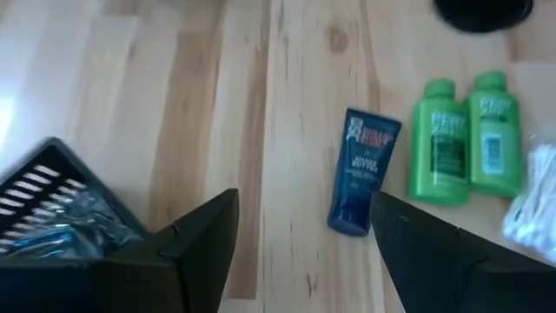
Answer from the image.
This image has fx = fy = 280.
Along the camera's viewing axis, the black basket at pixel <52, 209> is 19.1 cm out.
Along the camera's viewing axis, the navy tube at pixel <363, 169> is 20.1 cm out.
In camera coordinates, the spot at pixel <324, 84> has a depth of 25.1 cm.
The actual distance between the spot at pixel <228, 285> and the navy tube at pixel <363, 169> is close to 12.6 cm.
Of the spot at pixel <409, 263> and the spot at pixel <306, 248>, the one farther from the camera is the spot at pixel <306, 248>.
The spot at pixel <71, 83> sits 25.3 cm from the camera.
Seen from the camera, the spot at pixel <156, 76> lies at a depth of 25.5 cm.
